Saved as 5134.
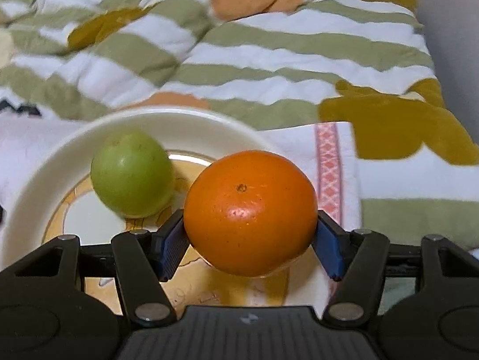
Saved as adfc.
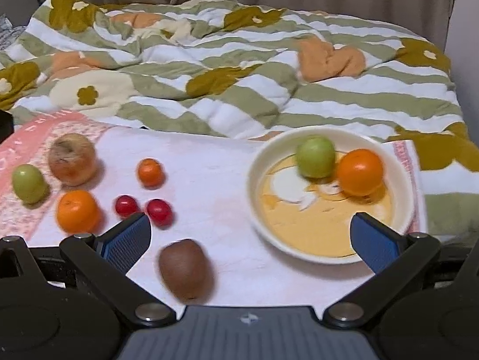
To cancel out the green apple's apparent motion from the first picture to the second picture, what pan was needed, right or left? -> Right
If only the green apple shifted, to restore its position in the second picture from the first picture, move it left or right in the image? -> Right
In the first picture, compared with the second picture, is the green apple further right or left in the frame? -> Left
